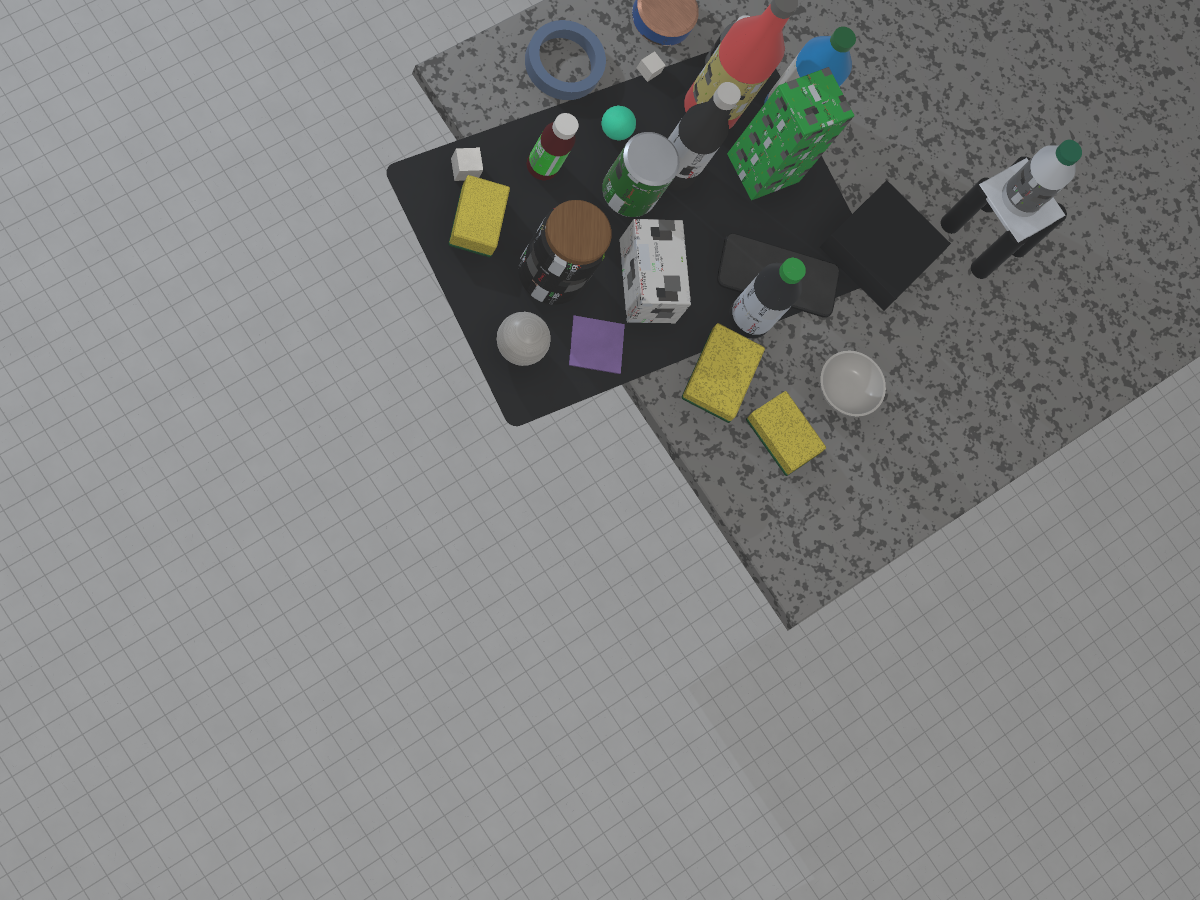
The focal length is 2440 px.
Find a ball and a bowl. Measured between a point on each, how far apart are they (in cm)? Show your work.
Ball: at (523, 338), depth ≈ 300.6 cm
Bowl: at (852, 383), depth ≈ 317.7 cm
Offset across the image ≈ 42.6 cm
Depth offset = 317.7 − 300.6 = 17.1 cm
Total distance = √(offset across the image² + depth offset²) = √(42.6² + 17.1²) = 45.9 cm
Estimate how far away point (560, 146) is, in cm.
306.2
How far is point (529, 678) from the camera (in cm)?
374.4
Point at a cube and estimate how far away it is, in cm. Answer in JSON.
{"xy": [466, 163], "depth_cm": 309.5}
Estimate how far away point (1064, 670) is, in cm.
398.7
